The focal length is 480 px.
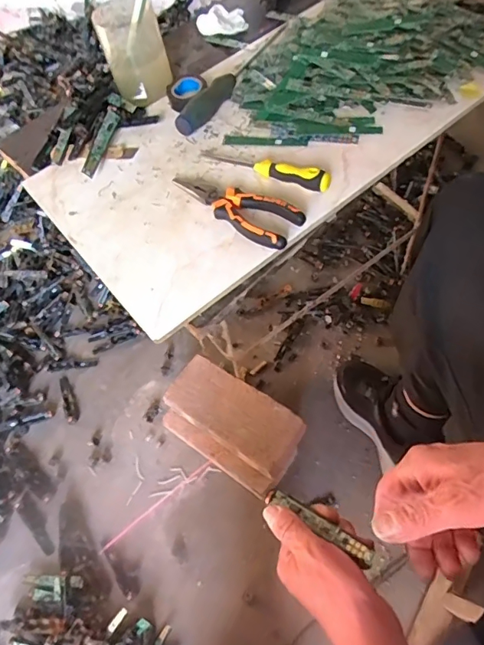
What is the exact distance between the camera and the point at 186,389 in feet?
2.59

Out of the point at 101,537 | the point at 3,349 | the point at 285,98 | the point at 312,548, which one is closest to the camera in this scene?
the point at 312,548

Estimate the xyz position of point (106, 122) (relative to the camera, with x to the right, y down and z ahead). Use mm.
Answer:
(-161, -237, 566)

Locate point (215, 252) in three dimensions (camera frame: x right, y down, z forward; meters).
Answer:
(-0.027, -0.072, 0.489)

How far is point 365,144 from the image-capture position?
52.8 centimetres

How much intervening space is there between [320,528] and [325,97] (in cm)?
45.4

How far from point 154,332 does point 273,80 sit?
0.35 metres

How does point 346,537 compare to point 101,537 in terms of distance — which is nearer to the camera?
point 346,537

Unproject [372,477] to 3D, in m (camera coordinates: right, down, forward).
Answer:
(0.212, 0.252, 0.776)

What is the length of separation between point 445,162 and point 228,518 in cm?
80.4

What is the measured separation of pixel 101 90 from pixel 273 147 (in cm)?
24.1

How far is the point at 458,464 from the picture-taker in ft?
1.07

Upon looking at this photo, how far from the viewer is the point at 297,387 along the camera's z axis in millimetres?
860

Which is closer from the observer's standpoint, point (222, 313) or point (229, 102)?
point (222, 313)

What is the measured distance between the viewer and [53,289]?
999mm

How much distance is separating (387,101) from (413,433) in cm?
42.1

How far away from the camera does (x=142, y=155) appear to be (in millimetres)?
566

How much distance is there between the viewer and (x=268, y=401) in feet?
2.50

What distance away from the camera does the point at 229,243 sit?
1.605 ft

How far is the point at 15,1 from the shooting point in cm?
133.8

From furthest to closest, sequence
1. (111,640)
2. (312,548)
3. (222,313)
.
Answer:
(111,640)
(222,313)
(312,548)

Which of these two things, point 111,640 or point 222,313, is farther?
point 111,640

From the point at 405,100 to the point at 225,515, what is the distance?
641mm
